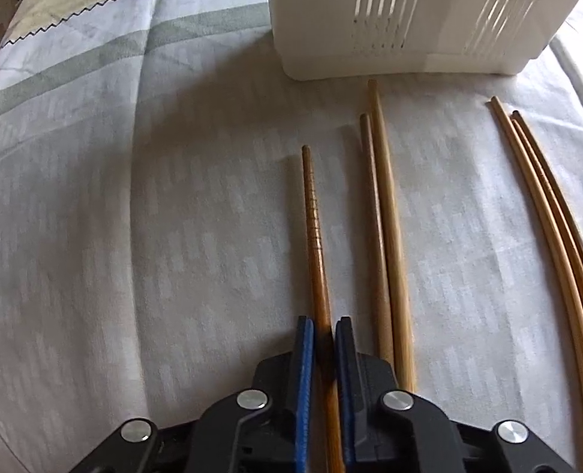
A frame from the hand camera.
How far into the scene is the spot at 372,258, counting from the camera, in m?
Roughly 0.133 m
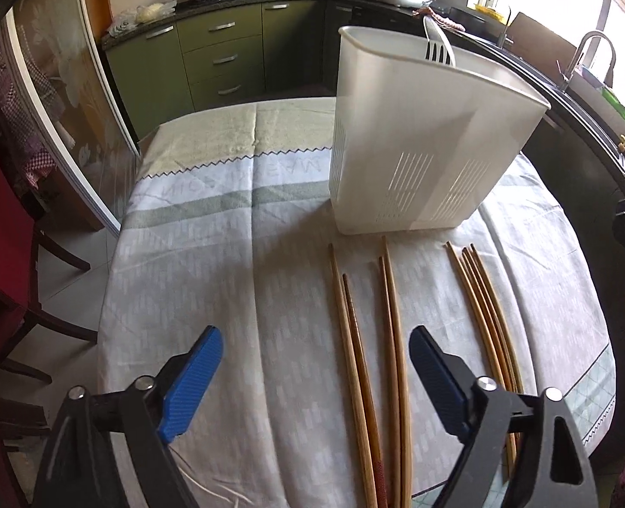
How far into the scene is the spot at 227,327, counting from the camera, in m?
Roughly 0.183 m
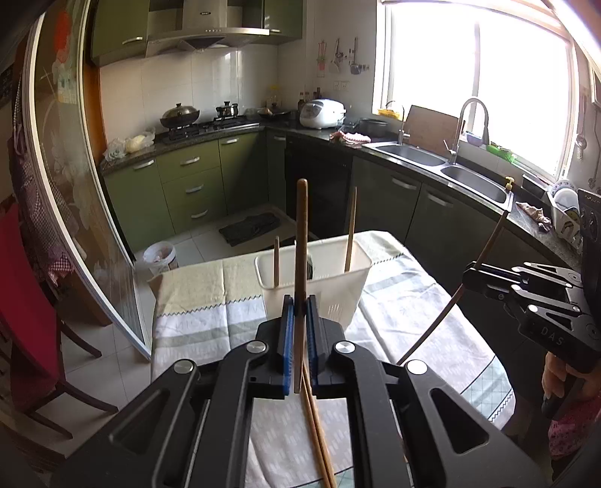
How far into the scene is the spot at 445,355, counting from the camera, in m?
Roughly 0.318 m
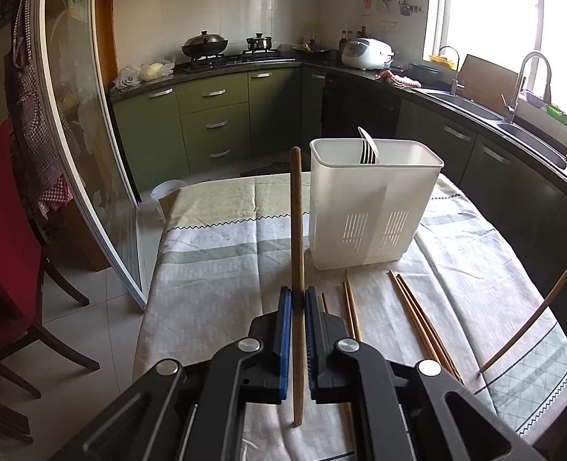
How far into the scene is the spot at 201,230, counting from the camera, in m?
Roughly 0.395 m
